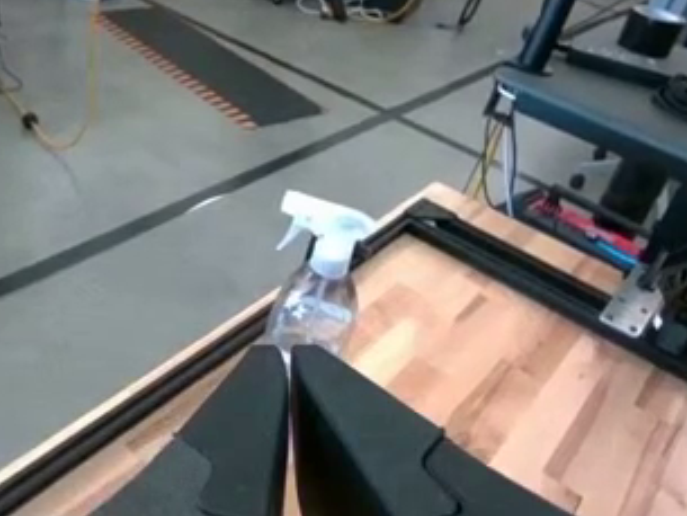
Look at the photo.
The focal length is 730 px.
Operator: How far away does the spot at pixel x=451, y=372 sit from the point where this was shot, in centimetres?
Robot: It's roughly 87.1 cm from the lens.
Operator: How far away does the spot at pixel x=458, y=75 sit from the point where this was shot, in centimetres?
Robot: It's roughly 430.8 cm from the lens.
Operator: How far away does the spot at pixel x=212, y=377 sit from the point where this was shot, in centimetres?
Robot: It's roughly 76.2 cm from the lens.
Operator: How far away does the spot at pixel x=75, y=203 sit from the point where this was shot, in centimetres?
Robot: It's roughly 245.6 cm from the lens.
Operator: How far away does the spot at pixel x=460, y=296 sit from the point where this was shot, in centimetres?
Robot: It's roughly 99.9 cm from the lens.
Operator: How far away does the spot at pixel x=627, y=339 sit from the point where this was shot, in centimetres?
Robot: It's roughly 99.2 cm from the lens.
